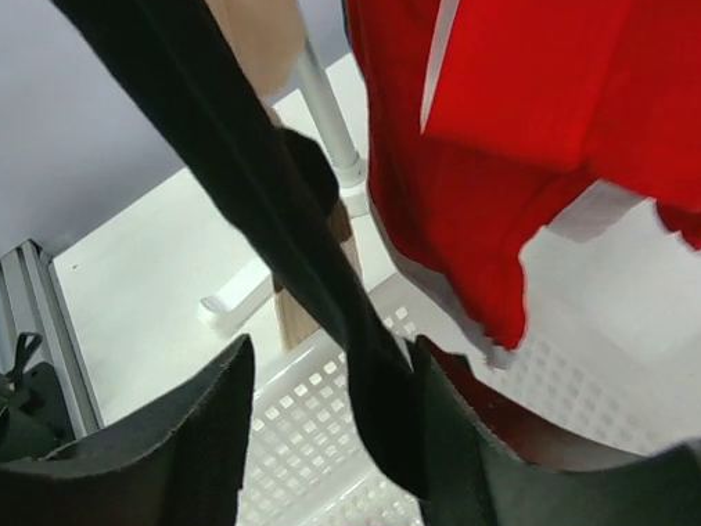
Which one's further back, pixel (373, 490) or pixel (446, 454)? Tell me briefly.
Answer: It would be pixel (373, 490).
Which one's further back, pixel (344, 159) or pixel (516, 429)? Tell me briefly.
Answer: It would be pixel (344, 159).
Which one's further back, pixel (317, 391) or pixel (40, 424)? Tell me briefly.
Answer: It would be pixel (40, 424).
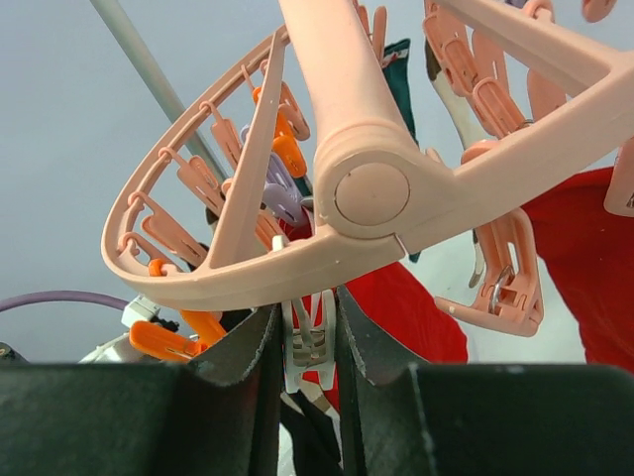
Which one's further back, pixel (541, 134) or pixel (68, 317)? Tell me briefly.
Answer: It would be pixel (68, 317).
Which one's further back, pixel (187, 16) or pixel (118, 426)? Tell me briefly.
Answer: It would be pixel (187, 16).
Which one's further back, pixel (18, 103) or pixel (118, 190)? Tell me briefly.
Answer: It would be pixel (118, 190).
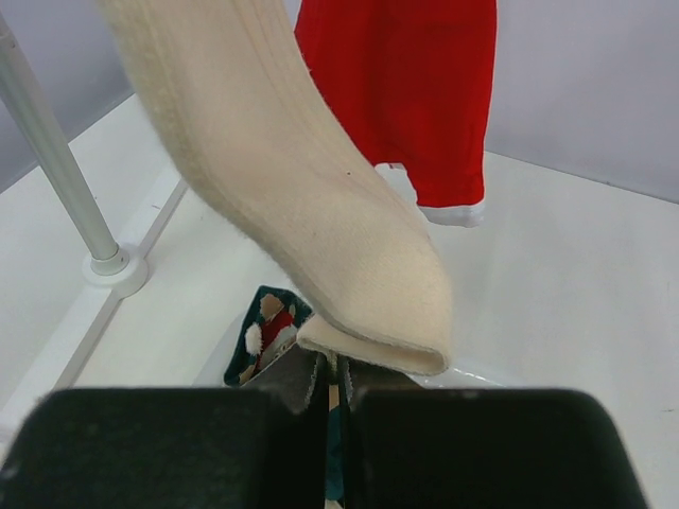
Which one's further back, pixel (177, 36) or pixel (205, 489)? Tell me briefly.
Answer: It would be pixel (177, 36).
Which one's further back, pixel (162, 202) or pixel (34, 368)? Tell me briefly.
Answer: It would be pixel (162, 202).
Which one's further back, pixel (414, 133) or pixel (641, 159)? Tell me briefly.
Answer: It would be pixel (641, 159).
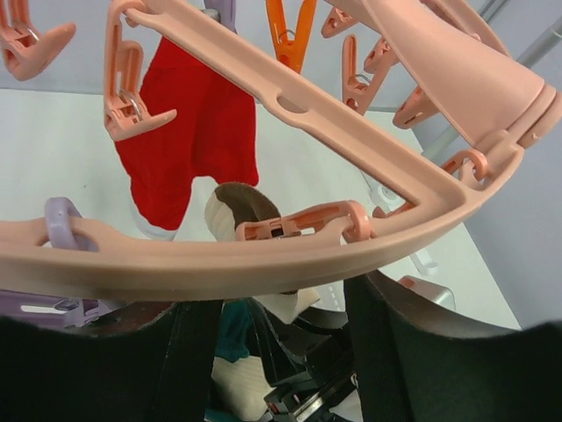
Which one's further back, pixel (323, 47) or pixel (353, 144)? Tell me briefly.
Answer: It would be pixel (323, 47).
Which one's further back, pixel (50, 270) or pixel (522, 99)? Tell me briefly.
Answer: It would be pixel (522, 99).
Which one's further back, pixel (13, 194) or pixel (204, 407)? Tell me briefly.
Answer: It would be pixel (13, 194).
